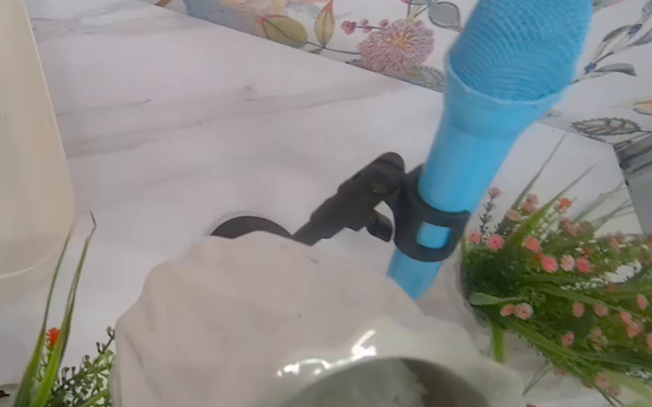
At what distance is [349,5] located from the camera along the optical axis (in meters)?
0.586

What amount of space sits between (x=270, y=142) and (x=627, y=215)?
21.45 inches

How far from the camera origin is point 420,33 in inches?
25.18

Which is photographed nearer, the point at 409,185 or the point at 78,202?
the point at 409,185

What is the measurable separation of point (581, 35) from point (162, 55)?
15.21 inches

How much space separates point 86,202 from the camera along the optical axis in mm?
374

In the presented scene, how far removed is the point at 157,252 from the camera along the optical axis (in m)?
0.392

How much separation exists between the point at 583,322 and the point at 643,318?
43mm

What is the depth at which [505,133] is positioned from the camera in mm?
243

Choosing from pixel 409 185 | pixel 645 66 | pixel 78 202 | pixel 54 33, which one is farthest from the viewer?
pixel 645 66

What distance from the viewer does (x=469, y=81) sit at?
0.220 m

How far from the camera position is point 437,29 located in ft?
2.096

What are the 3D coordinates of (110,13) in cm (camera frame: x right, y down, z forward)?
(-22.7, -19.1, 47.4)

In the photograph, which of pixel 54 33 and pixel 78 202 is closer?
pixel 78 202

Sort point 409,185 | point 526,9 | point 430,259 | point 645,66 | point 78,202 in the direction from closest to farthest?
1. point 526,9
2. point 409,185
3. point 430,259
4. point 78,202
5. point 645,66

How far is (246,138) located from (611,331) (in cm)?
33.1

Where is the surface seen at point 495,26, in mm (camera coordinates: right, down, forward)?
(58, -61, 209)

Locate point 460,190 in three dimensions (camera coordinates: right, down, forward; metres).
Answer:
(0.065, -0.005, 0.278)

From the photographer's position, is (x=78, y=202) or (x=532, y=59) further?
(x=78, y=202)

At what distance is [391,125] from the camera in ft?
2.057

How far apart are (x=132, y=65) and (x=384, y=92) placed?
1.049 feet

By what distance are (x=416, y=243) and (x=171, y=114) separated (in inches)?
10.92

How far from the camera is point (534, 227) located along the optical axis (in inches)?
16.56
